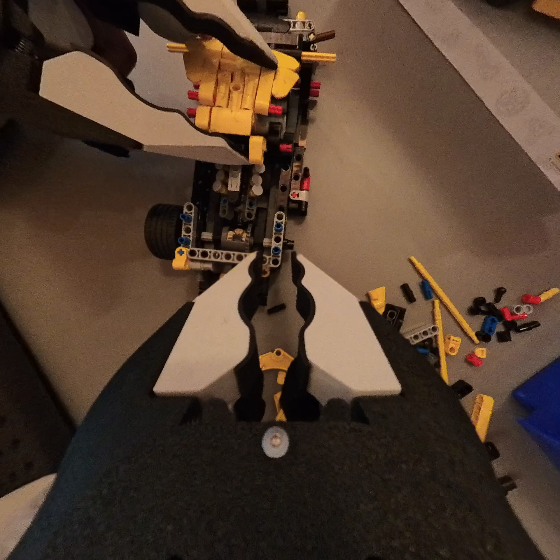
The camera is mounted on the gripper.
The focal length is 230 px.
- Is it the case that the spot at (418, 212) is closer to the camera than the spot at (229, 13)?
- No.
- Which of these is closer to the viewer: the grey holed beam located at (218, 255) or the spot at (552, 331)?
- Pretty sure it's the grey holed beam located at (218, 255).
- The spot at (74, 505) vs the spot at (298, 320), which is nearer the lens?
- The spot at (74, 505) is in front.
